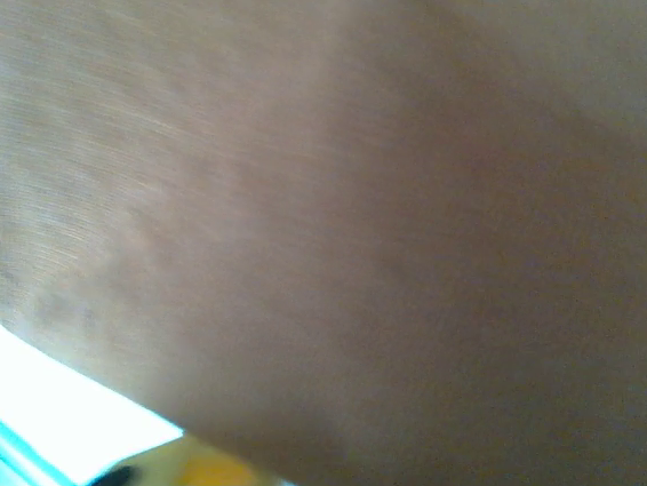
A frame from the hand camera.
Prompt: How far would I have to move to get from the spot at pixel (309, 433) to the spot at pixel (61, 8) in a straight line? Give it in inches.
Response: 4.7 inches

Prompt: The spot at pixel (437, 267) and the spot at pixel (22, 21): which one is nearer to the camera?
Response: the spot at pixel (437, 267)

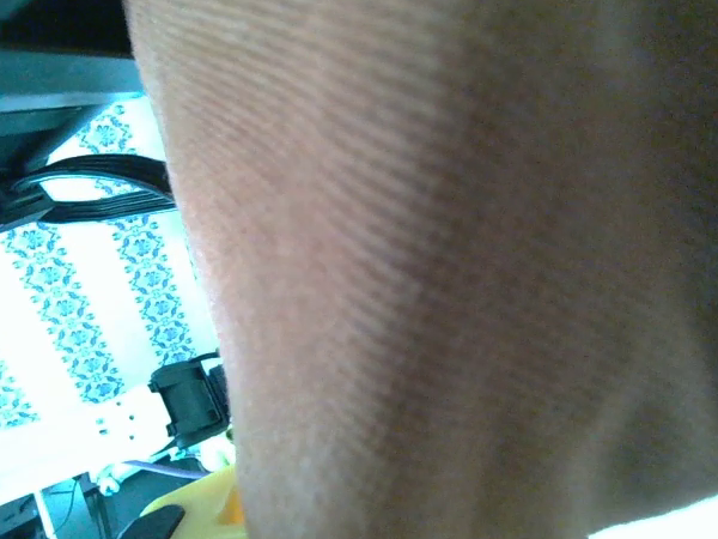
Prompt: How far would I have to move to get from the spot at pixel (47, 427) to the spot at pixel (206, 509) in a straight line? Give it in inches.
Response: 16.3 inches

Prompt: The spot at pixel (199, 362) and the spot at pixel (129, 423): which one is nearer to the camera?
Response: the spot at pixel (129, 423)

